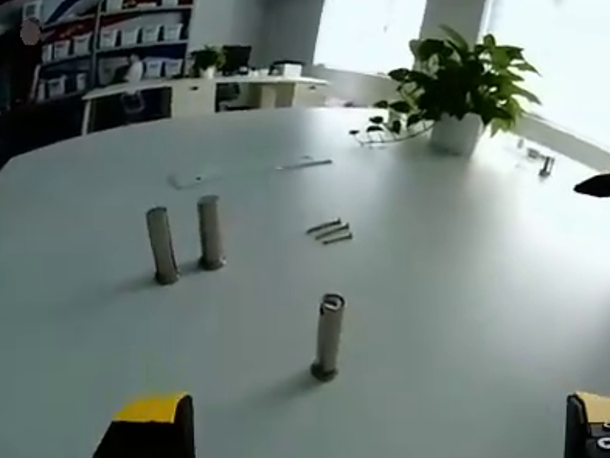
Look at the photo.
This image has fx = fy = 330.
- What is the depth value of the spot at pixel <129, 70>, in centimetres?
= 377.3
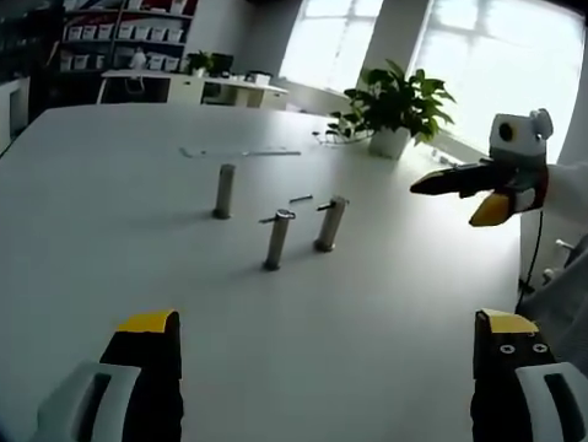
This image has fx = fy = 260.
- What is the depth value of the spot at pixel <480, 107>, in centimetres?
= 178.5
